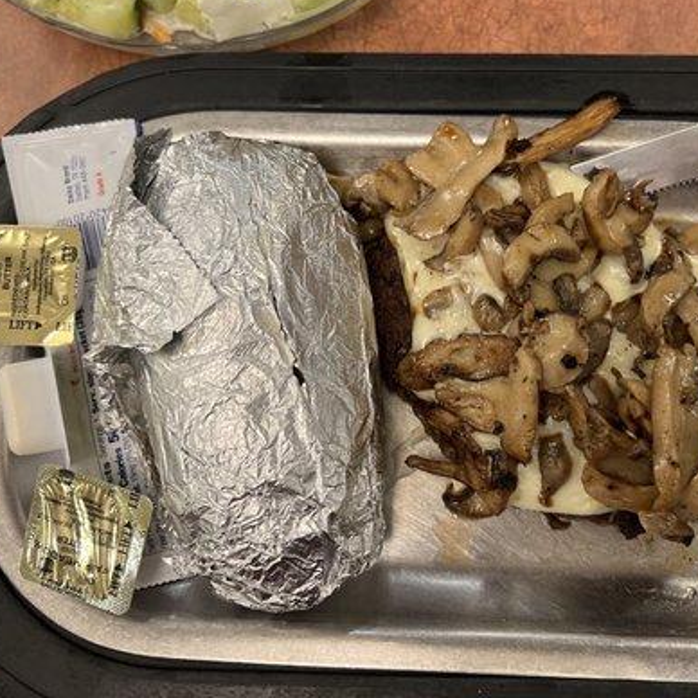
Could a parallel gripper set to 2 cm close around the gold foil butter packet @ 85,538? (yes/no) no
